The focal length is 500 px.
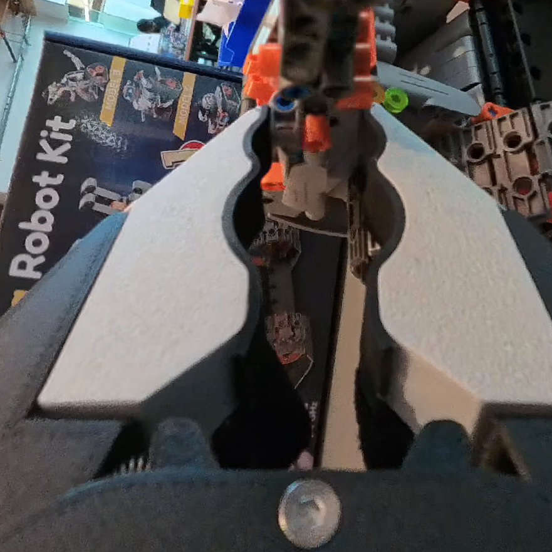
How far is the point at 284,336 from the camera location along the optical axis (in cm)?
36.6

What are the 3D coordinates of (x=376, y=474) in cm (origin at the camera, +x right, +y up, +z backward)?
(1.1, -1.9, -5.7)

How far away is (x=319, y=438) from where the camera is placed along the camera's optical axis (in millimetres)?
384

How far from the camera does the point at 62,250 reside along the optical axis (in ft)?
1.088

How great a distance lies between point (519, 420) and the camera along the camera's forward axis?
64 millimetres

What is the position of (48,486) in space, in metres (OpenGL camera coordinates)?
(-0.024, -0.021, -0.064)

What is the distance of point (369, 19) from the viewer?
0.345 feet

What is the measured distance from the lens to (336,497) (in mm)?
57

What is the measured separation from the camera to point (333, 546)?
0.177 ft

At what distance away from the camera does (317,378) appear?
1.231ft

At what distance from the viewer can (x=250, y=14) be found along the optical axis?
1.223 ft
